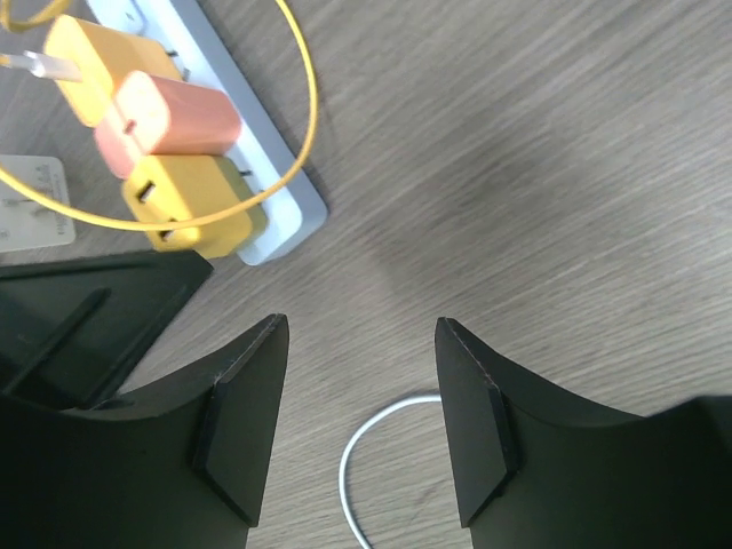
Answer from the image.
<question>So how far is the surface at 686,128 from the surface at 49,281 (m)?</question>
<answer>0.219 m</answer>
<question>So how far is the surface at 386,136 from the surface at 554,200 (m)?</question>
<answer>0.078 m</answer>
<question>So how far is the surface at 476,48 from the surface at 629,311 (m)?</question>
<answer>0.121 m</answer>
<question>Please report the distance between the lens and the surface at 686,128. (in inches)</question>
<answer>6.1 in</answer>
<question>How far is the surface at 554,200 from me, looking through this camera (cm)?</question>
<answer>17.7 cm</answer>
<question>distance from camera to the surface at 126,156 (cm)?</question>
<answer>17.8 cm</answer>
